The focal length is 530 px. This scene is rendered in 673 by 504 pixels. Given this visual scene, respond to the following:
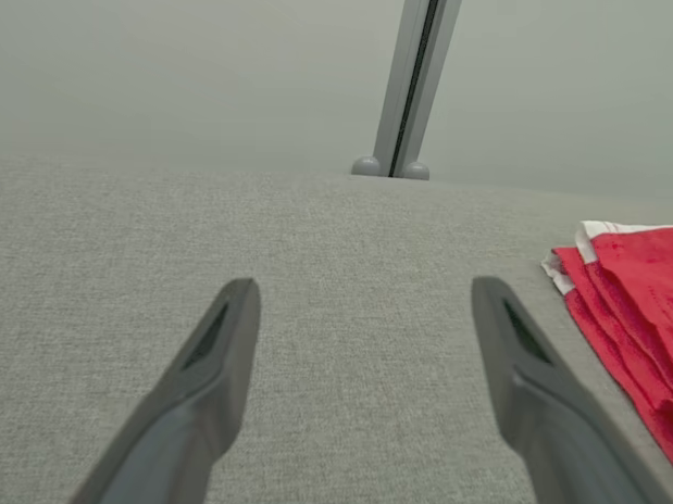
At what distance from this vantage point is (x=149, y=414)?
0.241 ft

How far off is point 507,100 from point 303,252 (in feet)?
1.767

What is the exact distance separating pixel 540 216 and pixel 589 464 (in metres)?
0.347

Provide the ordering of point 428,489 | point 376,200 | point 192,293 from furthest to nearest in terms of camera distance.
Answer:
point 376,200 > point 192,293 > point 428,489

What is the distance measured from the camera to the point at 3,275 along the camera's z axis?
246mm

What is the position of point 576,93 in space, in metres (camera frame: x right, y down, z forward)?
(0.334, -0.220, 0.724)

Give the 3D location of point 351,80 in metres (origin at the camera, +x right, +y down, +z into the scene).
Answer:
(0.020, -0.217, 0.684)

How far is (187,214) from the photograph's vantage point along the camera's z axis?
12.42 inches

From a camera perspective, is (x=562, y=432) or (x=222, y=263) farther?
(x=222, y=263)

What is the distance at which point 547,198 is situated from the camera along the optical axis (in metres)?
0.430

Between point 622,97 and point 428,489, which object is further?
point 622,97

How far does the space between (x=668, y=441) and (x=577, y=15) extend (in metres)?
0.618

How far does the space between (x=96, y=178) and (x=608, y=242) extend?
308mm

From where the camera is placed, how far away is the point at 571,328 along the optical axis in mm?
264

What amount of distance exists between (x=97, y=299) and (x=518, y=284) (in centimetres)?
20.9

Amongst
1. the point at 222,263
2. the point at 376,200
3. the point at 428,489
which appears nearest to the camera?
the point at 428,489

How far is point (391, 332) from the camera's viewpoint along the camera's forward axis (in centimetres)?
24.3

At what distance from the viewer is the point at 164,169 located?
37.0 cm

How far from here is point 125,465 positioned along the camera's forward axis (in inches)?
2.56

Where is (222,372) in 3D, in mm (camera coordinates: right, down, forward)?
(-17, 18, 80)

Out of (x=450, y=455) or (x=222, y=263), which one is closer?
(x=450, y=455)

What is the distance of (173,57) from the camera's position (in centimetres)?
64.1
